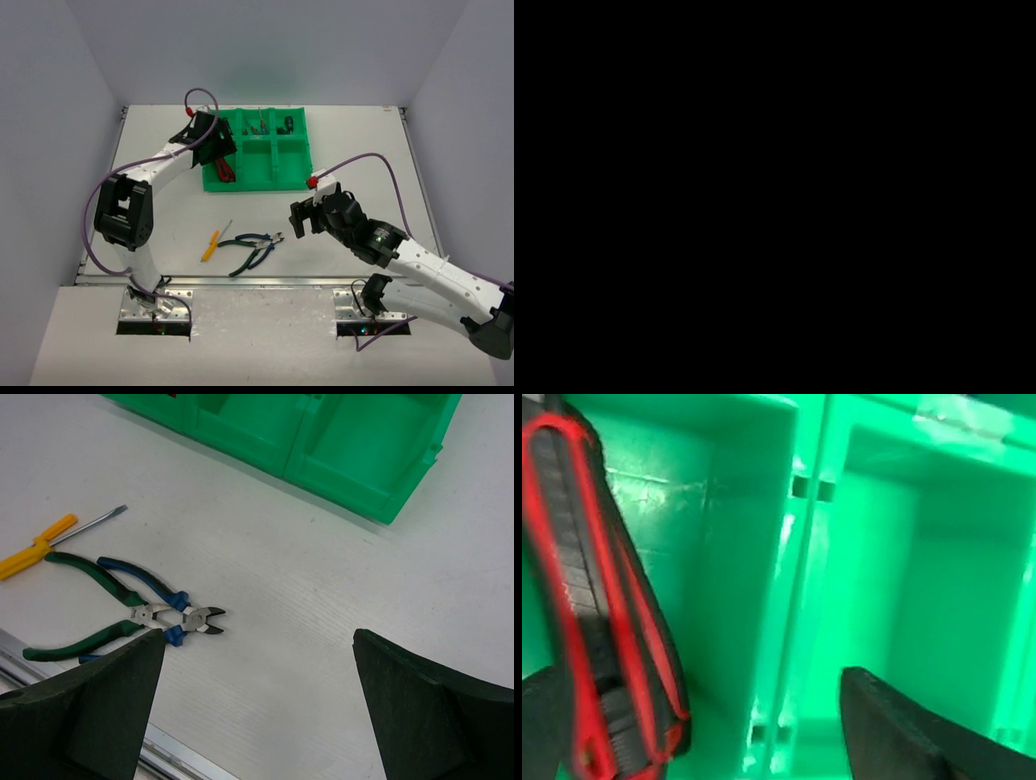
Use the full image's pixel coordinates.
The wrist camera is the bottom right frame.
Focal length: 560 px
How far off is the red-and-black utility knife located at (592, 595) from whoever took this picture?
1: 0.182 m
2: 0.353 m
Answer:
1
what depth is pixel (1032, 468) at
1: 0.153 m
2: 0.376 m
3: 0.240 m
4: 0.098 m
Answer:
3
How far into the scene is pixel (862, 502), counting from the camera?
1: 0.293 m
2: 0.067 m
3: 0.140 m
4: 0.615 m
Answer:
1
